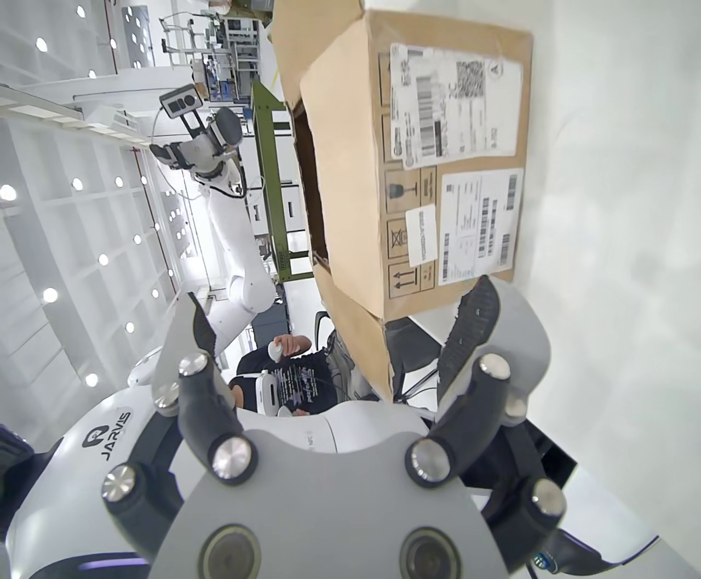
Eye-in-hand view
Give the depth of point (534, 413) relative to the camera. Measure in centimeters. Around 27.8 centimeters.
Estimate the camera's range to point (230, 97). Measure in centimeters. 512.4 centimeters or so.
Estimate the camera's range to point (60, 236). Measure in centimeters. The depth is 404.4 centimeters.
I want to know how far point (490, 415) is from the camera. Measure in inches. About 2.5 inches.
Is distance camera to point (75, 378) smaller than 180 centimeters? No
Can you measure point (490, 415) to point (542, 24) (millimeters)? Best guess: 302 millimeters.
